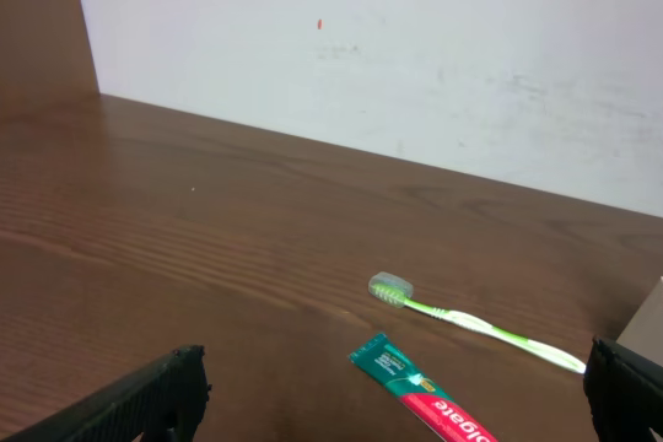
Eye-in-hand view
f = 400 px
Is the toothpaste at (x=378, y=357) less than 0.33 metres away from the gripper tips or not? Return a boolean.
True
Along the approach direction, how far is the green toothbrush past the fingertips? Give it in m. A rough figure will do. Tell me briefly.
0.22 metres ahead.
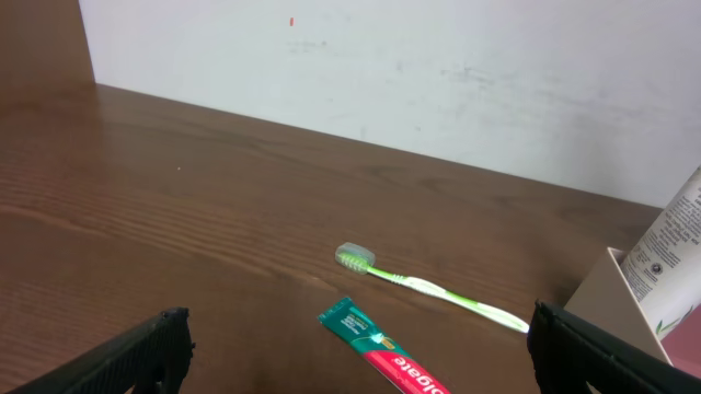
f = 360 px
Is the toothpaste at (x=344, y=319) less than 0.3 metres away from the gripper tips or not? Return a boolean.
True
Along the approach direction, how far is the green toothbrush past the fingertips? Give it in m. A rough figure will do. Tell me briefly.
0.22 metres ahead.
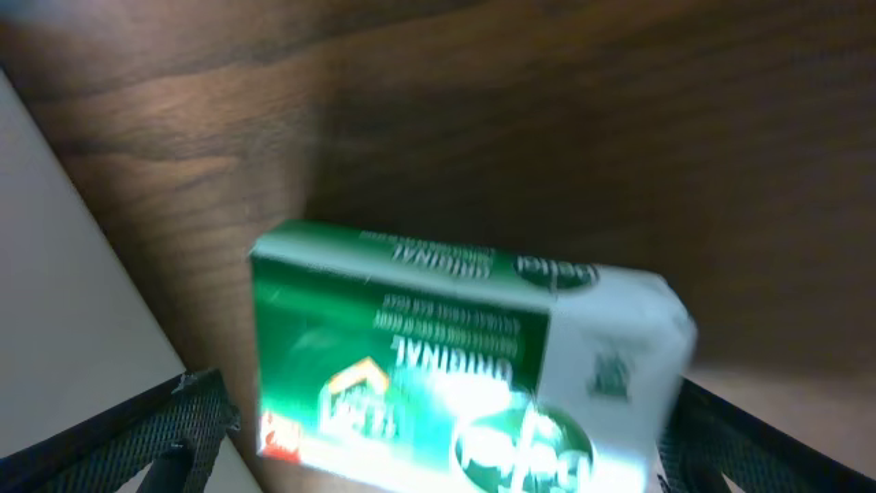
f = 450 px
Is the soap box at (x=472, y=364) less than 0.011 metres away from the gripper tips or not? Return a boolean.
False
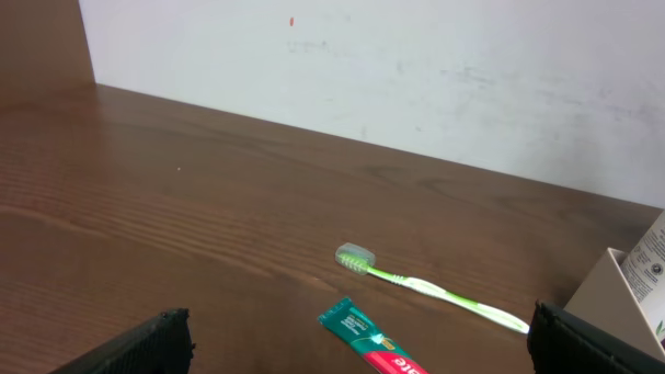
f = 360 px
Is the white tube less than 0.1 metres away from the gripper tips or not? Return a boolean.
False
